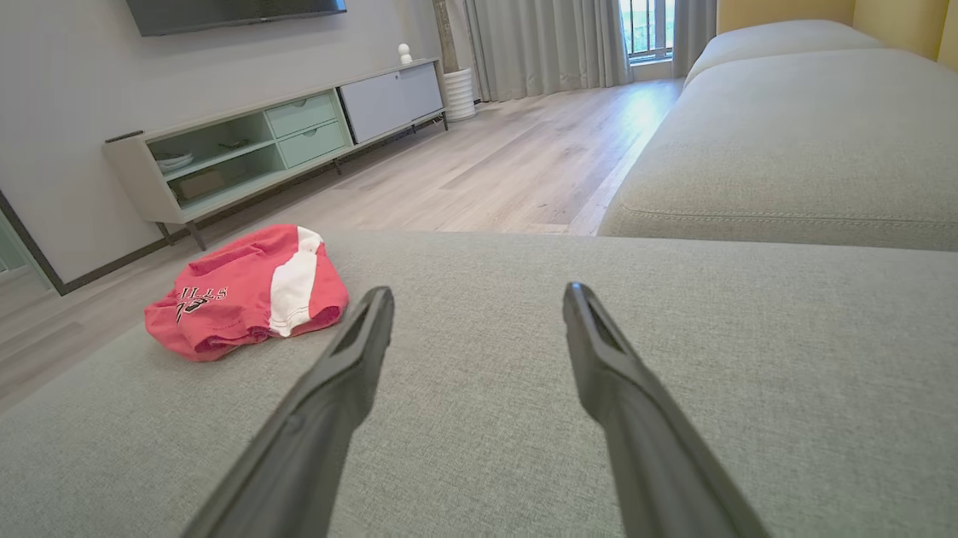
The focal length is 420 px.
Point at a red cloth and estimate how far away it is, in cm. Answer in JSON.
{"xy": [261, 289], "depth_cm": 37.4}
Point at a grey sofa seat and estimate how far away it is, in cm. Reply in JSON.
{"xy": [830, 351], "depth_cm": 21.5}
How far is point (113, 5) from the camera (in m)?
1.695
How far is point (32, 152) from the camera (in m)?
1.552
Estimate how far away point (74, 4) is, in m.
1.586
